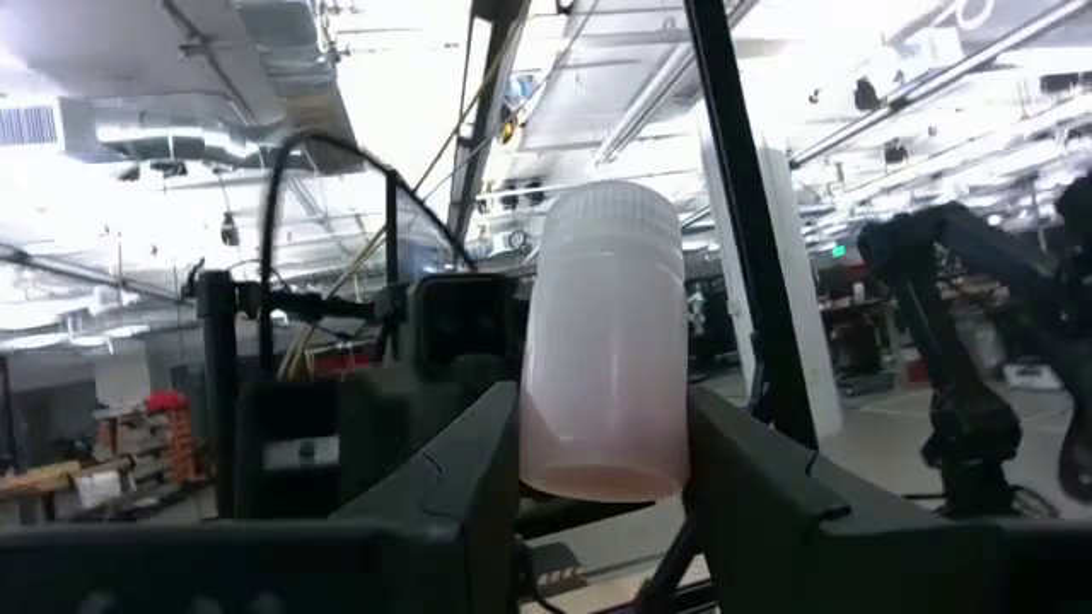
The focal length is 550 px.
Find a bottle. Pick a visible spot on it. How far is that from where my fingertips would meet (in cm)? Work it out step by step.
Where the fingertips would meet: at (602, 409), depth ≈ 11.0 cm
Bottle: at (604, 452), depth ≈ 8.9 cm
Forward = object depth − fingertip depth = 8.9 − 11.0 = -2.1 cm
Right of the fingertips ≈ -0.1 cm
Down from the fingertips ≈ 0.3 cm
Total distance = √(forward² + right² + down²) = √((-2.1)² + (-0.1)² + 0.3²) = 2.1 cm
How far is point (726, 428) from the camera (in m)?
0.084
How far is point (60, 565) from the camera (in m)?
0.036
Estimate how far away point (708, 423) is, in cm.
8.8
